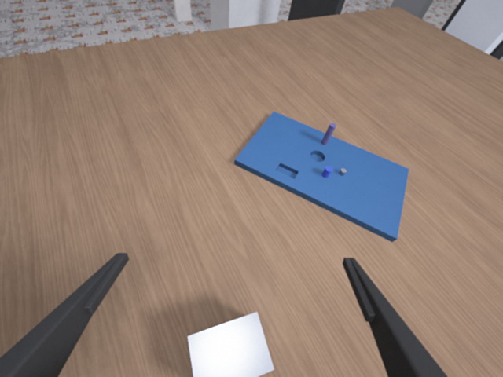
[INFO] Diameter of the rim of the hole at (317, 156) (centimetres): 1.9 centimetres
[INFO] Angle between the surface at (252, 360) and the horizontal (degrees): 0 deg
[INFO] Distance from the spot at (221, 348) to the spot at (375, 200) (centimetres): 21.9 centimetres
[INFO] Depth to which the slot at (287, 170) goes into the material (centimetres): 0.6 centimetres
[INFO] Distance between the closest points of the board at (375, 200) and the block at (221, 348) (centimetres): 13.6 centimetres
